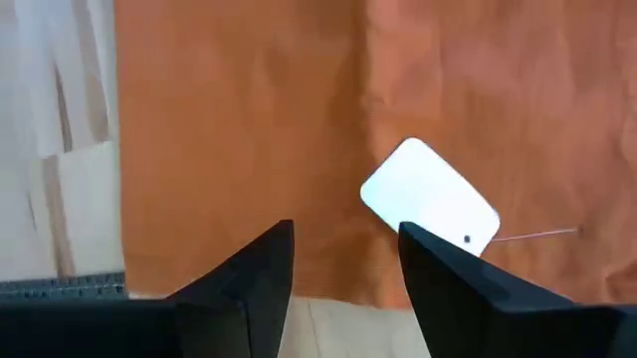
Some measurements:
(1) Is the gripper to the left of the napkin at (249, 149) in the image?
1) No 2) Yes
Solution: 1)
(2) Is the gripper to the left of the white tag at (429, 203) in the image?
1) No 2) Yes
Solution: 2)
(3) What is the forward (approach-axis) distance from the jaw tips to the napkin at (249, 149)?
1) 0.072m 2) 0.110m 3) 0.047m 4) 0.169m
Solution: 3)
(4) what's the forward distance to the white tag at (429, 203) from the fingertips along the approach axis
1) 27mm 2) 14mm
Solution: 1)
